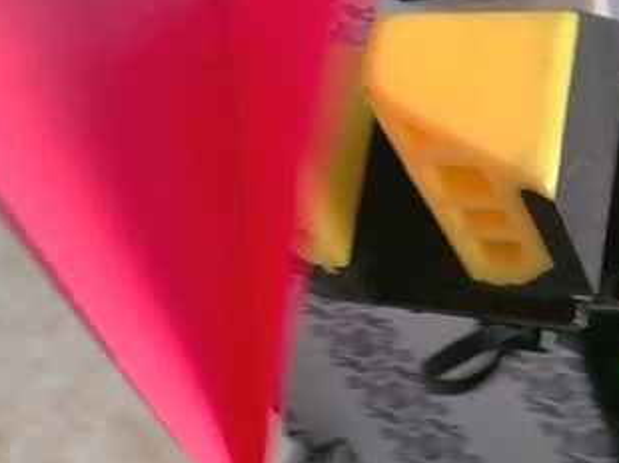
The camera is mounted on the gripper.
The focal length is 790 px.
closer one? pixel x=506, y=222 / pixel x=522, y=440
Pixel x=506, y=222 is the nearer one.
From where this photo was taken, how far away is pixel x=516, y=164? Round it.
About 12 cm.
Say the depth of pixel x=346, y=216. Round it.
It's 19 cm away.
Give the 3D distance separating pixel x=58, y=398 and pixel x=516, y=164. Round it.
Roughly 40 cm in a straight line.
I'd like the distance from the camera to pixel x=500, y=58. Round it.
Approximately 12 cm.
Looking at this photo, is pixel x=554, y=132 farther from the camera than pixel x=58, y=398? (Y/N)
N
